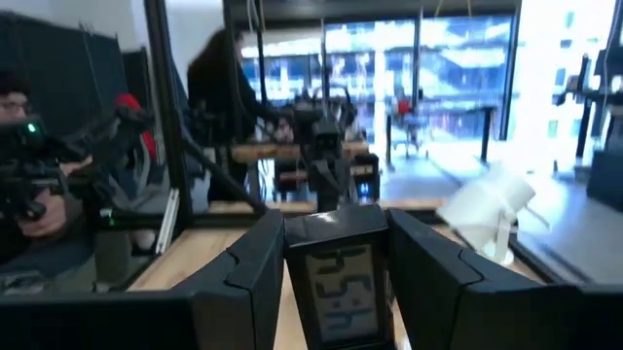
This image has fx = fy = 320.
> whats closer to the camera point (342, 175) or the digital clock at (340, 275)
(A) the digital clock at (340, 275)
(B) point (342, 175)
(A) the digital clock at (340, 275)
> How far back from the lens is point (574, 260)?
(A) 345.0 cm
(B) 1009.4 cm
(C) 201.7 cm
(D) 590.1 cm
(C) 201.7 cm
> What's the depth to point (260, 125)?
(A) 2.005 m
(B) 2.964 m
(A) 2.005 m
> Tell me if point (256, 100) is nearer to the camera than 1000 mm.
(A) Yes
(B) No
(B) No
